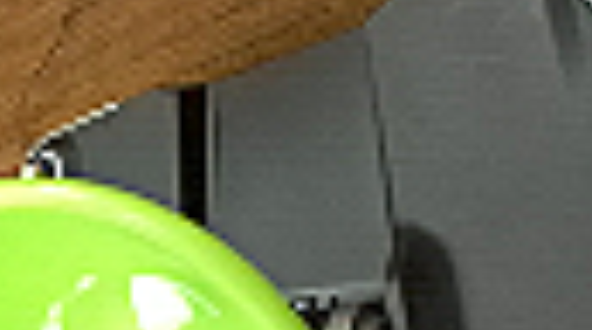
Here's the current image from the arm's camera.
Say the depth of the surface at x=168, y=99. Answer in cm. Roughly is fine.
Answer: 61 centimetres
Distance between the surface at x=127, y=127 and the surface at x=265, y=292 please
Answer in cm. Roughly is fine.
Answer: 54 centimetres
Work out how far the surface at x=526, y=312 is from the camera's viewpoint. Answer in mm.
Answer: 403 millimetres
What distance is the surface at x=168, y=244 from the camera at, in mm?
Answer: 118 millimetres
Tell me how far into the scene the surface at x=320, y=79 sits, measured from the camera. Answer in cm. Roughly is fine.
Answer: 59 centimetres
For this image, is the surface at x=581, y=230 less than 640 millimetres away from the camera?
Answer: yes
